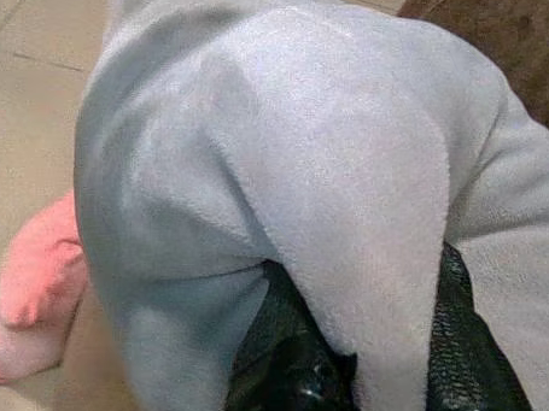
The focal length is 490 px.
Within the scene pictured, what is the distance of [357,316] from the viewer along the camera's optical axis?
60mm

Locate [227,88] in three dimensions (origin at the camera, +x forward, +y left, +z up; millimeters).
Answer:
(88, 8, 21)

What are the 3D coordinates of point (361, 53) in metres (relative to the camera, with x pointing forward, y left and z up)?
(0.091, -0.016, 0.029)

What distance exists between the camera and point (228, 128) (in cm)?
8.3

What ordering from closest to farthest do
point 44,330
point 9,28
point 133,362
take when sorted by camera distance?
point 133,362, point 44,330, point 9,28

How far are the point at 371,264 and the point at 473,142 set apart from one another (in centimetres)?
7.2

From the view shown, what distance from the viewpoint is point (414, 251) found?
6.2cm

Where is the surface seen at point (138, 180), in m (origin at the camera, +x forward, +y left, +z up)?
(0.102, 0.028, 0.005)

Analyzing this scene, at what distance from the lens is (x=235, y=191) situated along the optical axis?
0.080 m

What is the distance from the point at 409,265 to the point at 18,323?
521 millimetres

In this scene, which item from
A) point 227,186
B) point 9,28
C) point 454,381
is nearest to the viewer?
point 454,381

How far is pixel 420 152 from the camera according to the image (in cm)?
7.0

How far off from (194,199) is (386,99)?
3.7 cm

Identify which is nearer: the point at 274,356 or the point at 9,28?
the point at 274,356

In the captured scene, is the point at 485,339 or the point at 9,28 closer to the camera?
the point at 485,339

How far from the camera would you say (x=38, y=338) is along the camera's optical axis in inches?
20.44

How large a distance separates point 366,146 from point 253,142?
0.060 feet

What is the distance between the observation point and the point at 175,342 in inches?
4.10

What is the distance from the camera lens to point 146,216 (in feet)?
0.325

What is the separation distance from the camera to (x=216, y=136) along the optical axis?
0.277 feet

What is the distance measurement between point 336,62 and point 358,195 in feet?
0.109

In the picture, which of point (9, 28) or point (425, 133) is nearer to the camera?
point (425, 133)

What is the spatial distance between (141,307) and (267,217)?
0.052m
